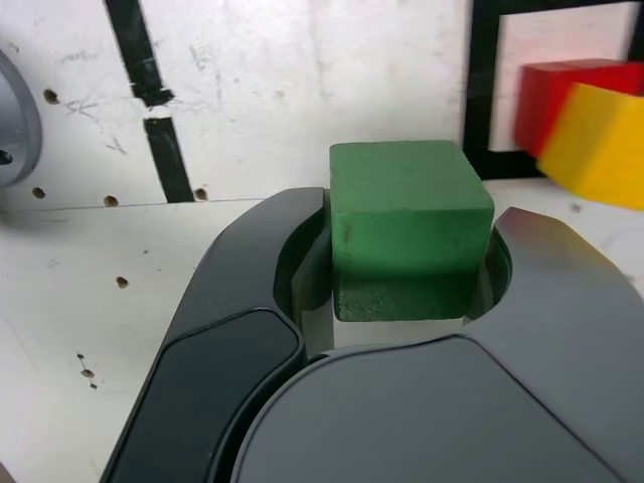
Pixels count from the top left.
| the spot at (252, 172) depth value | 24.1 cm. |
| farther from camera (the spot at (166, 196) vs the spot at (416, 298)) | The spot at (166, 196). |
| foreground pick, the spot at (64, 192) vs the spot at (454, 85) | The spot at (454, 85). |
